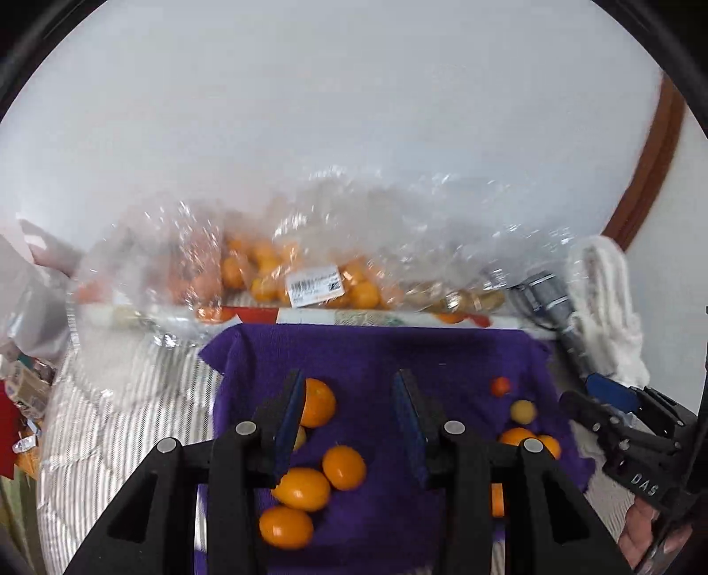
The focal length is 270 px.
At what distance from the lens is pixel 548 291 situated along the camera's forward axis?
12.22 inches

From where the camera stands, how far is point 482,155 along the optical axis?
28.4 centimetres

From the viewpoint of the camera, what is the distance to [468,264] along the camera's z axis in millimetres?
300

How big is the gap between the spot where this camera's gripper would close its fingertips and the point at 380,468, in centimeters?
10.8

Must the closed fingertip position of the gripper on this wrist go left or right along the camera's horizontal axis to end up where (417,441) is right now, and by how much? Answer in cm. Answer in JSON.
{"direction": "right", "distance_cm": 2.1}

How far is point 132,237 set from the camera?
207 millimetres

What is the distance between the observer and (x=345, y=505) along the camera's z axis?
0.527 feet

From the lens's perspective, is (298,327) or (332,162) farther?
(332,162)

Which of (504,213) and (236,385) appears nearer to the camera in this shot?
(236,385)

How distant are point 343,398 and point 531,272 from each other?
0.312 meters

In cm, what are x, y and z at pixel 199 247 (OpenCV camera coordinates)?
(-14.5, -5.7, 22.9)

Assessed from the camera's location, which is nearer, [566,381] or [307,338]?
[307,338]

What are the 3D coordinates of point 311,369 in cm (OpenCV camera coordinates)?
(-3.4, 5.4, 23.1)

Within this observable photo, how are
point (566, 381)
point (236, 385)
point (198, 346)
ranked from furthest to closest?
point (566, 381) > point (198, 346) > point (236, 385)

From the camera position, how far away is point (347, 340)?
9.52 inches

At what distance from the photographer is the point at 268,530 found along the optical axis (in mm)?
121

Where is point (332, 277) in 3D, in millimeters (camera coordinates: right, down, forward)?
(-18, -30, 280)

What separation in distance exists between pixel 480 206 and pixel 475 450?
29.2 cm

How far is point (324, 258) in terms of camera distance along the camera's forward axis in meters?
0.283

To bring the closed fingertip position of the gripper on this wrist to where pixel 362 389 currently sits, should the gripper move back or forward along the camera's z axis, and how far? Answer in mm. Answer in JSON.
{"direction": "forward", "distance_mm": 98}

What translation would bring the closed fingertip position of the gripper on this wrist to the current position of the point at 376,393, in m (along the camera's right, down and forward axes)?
(0.024, 0.041, 0.098)

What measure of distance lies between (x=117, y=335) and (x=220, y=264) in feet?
0.473

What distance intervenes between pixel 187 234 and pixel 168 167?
0.109 meters

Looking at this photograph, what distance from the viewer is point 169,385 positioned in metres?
0.197

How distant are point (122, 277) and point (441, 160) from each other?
37.8 cm

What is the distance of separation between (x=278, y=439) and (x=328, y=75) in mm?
302

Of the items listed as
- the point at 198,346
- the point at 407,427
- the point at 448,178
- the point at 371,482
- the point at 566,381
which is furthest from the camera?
the point at 566,381
